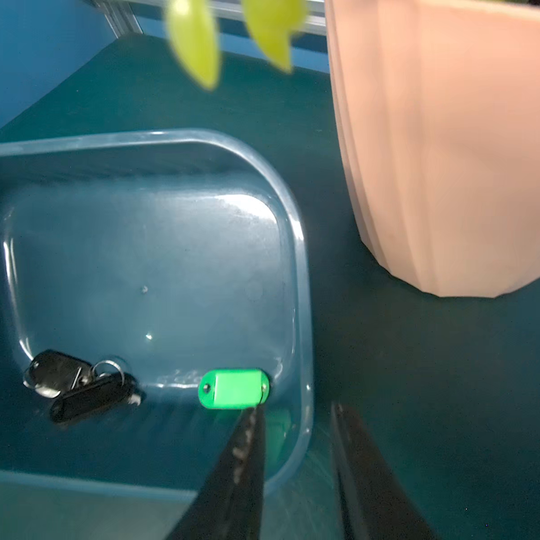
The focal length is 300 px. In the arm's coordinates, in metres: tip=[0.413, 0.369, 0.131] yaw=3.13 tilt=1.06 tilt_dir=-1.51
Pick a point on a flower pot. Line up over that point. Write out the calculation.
Flower pot: pixel (532, 126)
Going straight down, the gripper lands at: (319, 459)
Error right in the image ≈ 0.076 m
Error up in the image ≈ 0.076 m
Image right, in the arm's axes = (cos(yaw), sin(yaw)) = (cos(3.13), sin(3.13)) = (-1.000, 0.012)
Image up, in the arm's axes = (-sin(yaw), cos(yaw)) = (-0.012, -1.000)
Move = error right * image right + error up * image up = 0.076 * (-1.000, 0.012) + 0.076 * (-0.012, -1.000) = (-0.077, -0.075) m
New position = tip + move = (0.413, 0.369) + (-0.077, -0.075) = (0.336, 0.294) m
Length of the move = sqrt((-0.077)^2 + (-0.075)^2) = 0.107 m
Lined up before moving (within 0.02 m)? 0.107 >= 0.02, so no
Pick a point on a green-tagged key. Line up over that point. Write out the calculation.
Green-tagged key: pixel (229, 389)
Going straight down, the gripper lands at: (319, 459)
Error right in the image ≈ -0.055 m
Error up in the image ≈ 0.035 m
Image right, in the arm's axes = (cos(yaw), sin(yaw)) = (cos(3.13), sin(3.13)) = (-1.000, 0.012)
Image up, in the arm's axes = (-sin(yaw), cos(yaw)) = (-0.012, -1.000)
Move = error right * image right + error up * image up = -0.055 * (-1.000, 0.012) + 0.035 * (-0.012, -1.000) = (0.055, -0.036) m
New position = tip + move = (0.413, 0.369) + (0.055, -0.036) = (0.468, 0.333) m
Length of the move = sqrt(0.055^2 + (-0.036)^2) = 0.066 m
Lined up before moving (within 0.02 m)? 0.066 >= 0.02, so no
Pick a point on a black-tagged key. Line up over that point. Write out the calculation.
Black-tagged key: pixel (55, 374)
Going straight down, the gripper lands at: (319, 459)
Error right in the image ≈ -0.182 m
Error up in the image ≈ 0.045 m
Image right, in the arm's axes = (cos(yaw), sin(yaw)) = (cos(3.13), sin(3.13)) = (-1.000, 0.012)
Image up, in the arm's axes = (-sin(yaw), cos(yaw)) = (-0.012, -1.000)
Move = error right * image right + error up * image up = -0.182 * (-1.000, 0.012) + 0.045 * (-0.012, -1.000) = (0.181, -0.047) m
New position = tip + move = (0.413, 0.369) + (0.181, -0.047) = (0.594, 0.322) m
Length of the move = sqrt(0.181^2 + (-0.047)^2) = 0.187 m
Lined up before moving (within 0.02 m)? 0.187 >= 0.02, so no
